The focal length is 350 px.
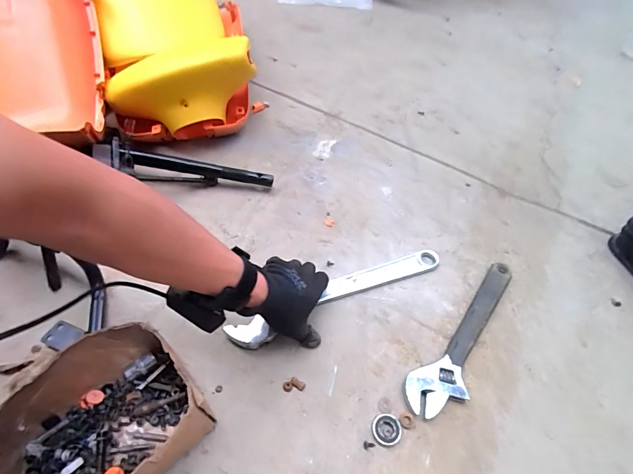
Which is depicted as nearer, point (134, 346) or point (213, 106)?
point (134, 346)

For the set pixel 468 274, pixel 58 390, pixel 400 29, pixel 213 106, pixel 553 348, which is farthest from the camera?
pixel 400 29

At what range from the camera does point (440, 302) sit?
0.555 metres

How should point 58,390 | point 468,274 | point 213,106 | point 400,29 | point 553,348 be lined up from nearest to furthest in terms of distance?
point 58,390 → point 553,348 → point 468,274 → point 213,106 → point 400,29

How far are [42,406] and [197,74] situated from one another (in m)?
0.564

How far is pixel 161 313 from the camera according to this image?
530mm

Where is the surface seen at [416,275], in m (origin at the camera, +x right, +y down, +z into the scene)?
(0.164, 0.063, 0.581)

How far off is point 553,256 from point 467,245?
0.490 feet

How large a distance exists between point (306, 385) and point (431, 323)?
0.205 metres

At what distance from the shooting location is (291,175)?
726 mm

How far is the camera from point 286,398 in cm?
46.3

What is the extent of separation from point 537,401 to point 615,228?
1.396 ft

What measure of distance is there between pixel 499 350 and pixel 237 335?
37.5 cm

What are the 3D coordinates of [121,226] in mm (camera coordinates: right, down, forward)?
(-153, -9, 277)

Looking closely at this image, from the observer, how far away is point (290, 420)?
44.7cm

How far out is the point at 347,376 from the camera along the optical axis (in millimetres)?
482

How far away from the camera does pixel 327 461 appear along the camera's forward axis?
0.420 m

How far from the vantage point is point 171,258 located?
1.039ft

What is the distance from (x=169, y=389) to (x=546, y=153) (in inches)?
34.61

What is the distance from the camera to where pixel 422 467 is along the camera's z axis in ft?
1.371

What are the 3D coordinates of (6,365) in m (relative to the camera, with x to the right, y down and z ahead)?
(-0.407, 0.169, 0.464)

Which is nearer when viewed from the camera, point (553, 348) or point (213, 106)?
point (553, 348)

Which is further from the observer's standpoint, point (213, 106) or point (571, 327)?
point (213, 106)
